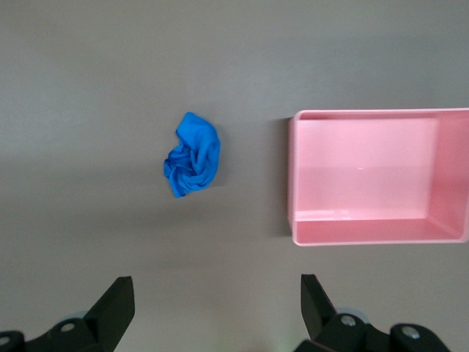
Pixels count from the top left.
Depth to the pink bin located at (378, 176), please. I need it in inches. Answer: That's 23.1in.
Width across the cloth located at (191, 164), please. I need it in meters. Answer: About 0.096m.
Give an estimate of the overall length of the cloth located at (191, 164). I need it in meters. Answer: Probably 0.165m.
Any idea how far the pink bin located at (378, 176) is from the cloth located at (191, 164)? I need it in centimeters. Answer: ~38.6cm
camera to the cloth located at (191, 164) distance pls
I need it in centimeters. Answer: It's roughly 56.7cm from the lens.
